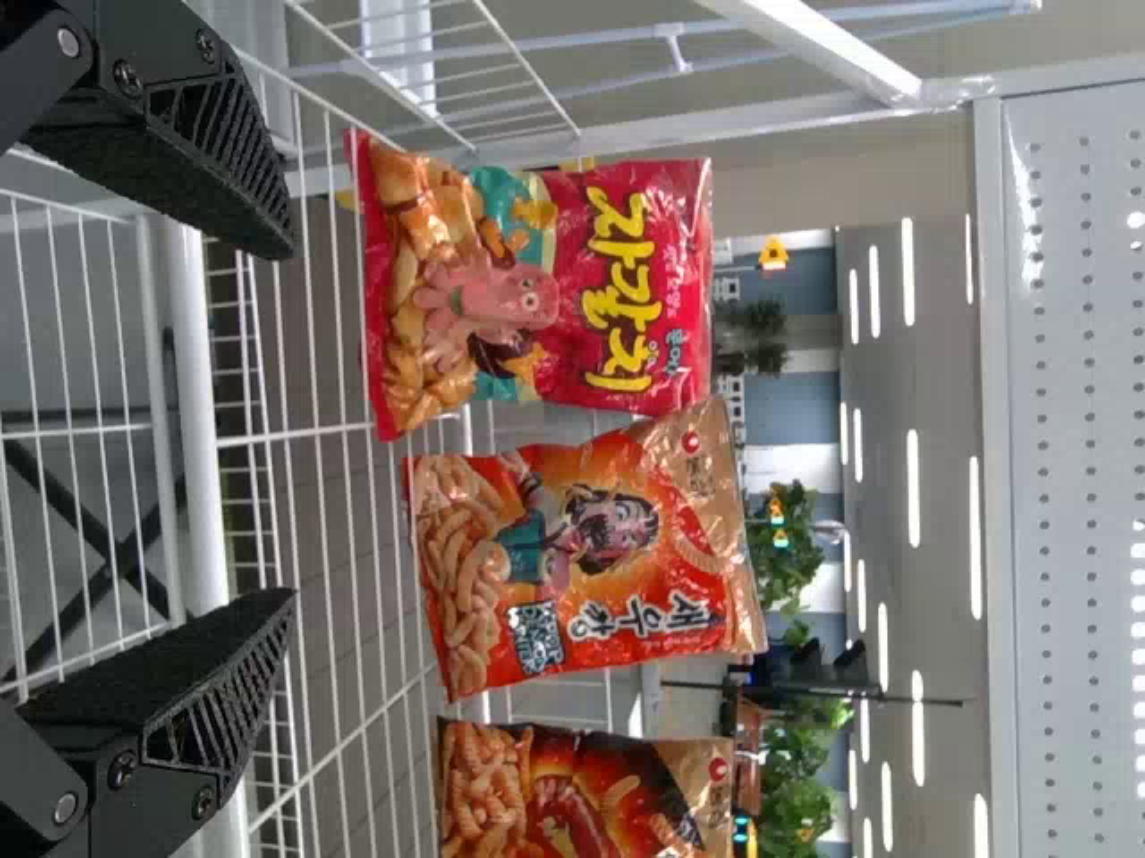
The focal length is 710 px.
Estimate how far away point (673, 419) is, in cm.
44.2
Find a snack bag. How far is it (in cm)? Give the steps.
Position in the image: (594, 555)
Opposite edges: (421, 577), (743, 524)
Span in the image = sqrt((743 - 421)**2 + (577 - 524)**2) = 326 px
Real span ~ 20.6 cm
Depth = focal length * real span / span in the image = 710 * 20.6 / 326 = 44.9 cm
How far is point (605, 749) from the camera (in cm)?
45.6
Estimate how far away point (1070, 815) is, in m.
0.426
